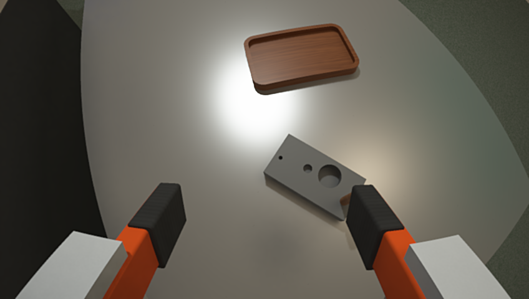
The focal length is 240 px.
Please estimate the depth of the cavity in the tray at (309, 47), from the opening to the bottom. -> 0.01m
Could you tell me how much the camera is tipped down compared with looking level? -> 71 deg
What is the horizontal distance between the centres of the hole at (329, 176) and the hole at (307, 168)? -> 0.03m
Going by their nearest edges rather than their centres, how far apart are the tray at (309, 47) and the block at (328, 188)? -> 0.09m
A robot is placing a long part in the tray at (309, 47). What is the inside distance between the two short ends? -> 0.18m
